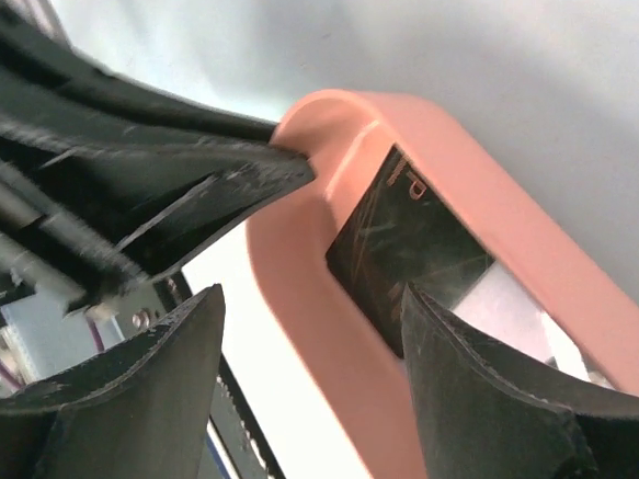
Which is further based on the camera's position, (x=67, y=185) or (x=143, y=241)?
(x=143, y=241)

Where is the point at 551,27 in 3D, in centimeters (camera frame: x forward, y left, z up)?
(14.5, -7.1, 6.5)

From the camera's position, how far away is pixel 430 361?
112 mm

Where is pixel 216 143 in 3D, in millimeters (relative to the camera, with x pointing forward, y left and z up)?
(166, 36, 34)

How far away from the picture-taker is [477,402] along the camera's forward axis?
81 millimetres

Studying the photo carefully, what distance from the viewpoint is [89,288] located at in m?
0.175

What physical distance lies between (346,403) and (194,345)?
0.103 metres

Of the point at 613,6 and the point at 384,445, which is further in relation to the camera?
the point at 384,445

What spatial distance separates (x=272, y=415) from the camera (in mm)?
312

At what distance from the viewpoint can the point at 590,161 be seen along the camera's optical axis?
0.149m

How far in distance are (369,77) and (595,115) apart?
0.275 ft

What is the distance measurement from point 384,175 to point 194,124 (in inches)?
2.97

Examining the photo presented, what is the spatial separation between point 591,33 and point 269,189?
117mm

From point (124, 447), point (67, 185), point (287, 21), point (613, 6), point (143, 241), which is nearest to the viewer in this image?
point (124, 447)

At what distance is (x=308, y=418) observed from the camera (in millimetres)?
287

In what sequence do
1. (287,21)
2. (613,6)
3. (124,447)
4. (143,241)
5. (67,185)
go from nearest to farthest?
(124,447) < (613,6) < (67,185) < (143,241) < (287,21)

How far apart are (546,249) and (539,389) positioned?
65mm

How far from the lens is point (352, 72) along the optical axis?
195 millimetres

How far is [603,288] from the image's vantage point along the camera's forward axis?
130 mm

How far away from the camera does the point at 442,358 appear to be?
102mm

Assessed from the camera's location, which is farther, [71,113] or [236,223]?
[236,223]

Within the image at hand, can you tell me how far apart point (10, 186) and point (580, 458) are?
0.158m

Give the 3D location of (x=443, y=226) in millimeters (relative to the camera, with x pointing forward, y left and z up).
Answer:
(177, -46, 5)
